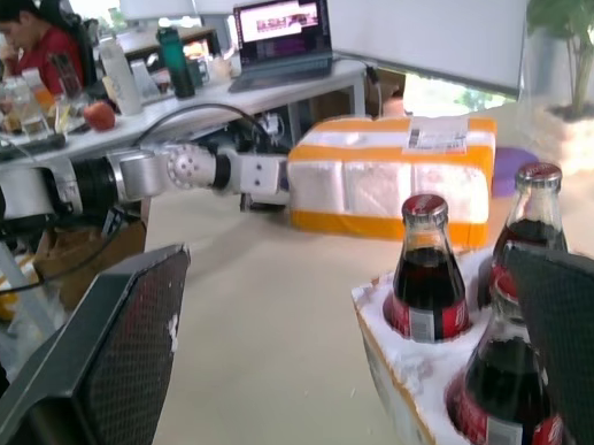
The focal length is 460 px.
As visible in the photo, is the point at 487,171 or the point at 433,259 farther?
the point at 487,171

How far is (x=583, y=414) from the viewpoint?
0.249 ft

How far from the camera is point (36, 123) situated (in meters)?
1.463

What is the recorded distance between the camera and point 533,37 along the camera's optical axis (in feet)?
1.927

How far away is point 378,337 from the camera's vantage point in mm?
314

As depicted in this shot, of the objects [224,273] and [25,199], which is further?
[224,273]

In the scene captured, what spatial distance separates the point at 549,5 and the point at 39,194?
618 millimetres

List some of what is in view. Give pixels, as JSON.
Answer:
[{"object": "person", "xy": [17, 25]}]

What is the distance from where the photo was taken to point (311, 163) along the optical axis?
1.808 feet

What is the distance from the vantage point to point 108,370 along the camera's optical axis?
0.199ft

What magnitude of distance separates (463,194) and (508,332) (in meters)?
0.307

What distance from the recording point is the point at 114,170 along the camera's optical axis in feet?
1.633

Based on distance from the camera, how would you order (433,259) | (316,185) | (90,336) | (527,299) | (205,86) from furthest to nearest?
(205,86) → (316,185) → (433,259) → (527,299) → (90,336)

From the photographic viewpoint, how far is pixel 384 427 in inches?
13.69

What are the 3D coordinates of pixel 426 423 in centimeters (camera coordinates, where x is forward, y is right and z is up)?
(24.8, 7.2, -11.1)

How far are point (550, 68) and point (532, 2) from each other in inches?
3.37

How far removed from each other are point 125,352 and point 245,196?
0.594 meters

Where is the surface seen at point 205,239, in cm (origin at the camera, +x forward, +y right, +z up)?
(63.0, -12.8, -2.4)
